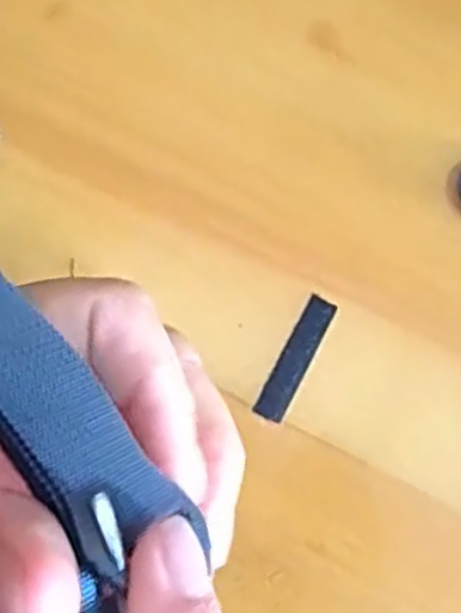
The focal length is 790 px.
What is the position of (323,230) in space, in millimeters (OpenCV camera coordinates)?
(34, -28, 288)

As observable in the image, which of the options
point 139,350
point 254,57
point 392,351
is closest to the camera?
point 139,350

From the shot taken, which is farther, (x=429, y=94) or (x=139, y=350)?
(x=429, y=94)

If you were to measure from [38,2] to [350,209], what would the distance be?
6.00 inches

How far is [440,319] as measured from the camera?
27.9 cm

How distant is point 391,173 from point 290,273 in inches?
2.12

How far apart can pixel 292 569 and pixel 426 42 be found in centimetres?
20.5

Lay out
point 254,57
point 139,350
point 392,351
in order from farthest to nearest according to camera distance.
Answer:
point 254,57
point 392,351
point 139,350

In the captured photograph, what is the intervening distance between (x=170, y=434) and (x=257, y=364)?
0.12 m

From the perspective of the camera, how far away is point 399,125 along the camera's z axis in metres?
0.30

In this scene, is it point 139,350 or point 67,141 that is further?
point 67,141

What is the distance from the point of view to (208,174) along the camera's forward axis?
0.30 metres

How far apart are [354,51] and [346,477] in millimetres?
163

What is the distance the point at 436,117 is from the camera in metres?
0.30

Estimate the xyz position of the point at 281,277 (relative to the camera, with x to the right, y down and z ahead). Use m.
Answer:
(0.019, -0.011, 0.287)

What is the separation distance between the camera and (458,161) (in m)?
0.29

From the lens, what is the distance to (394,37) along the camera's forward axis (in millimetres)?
307

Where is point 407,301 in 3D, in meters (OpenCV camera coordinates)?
(0.064, -0.002, 0.281)

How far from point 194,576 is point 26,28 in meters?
0.26

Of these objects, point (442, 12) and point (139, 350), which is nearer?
point (139, 350)

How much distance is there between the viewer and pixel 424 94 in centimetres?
30.0

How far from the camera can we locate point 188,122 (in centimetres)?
30.6

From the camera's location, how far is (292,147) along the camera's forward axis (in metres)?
0.30
